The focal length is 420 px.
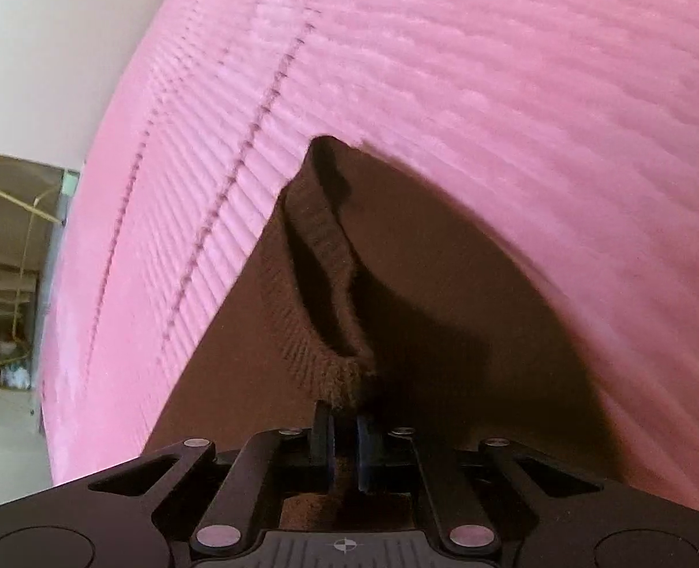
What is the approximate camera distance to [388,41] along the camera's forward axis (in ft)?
0.812

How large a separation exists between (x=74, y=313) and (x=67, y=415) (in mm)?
240

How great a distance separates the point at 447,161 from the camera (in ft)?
0.670

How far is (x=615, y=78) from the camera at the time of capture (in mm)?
148

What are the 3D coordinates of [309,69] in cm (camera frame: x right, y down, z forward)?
(-3.0, -16.6, 30.1)

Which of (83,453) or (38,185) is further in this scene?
(38,185)

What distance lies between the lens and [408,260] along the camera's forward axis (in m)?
0.175

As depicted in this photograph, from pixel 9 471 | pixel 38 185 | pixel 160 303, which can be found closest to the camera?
pixel 160 303

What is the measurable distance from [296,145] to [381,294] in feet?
0.551

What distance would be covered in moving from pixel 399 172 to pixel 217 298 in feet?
0.649

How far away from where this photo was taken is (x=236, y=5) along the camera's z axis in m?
0.443

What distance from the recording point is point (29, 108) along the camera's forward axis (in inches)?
34.85

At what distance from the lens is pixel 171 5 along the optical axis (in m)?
0.721

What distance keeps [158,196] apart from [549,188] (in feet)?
1.505

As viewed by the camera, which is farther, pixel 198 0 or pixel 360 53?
pixel 198 0

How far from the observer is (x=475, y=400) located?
147 millimetres

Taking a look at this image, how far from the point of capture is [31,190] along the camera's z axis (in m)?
1.272

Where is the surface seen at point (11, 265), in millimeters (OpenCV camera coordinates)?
(-1499, -110, 1475)

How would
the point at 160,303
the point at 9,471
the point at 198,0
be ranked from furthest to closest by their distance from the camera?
the point at 9,471
the point at 198,0
the point at 160,303

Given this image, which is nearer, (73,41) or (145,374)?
(145,374)

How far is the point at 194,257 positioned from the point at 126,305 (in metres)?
0.214

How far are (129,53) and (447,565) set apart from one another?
1294 millimetres

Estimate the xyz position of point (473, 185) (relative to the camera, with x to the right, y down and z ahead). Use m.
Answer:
(0.058, -0.046, 0.191)
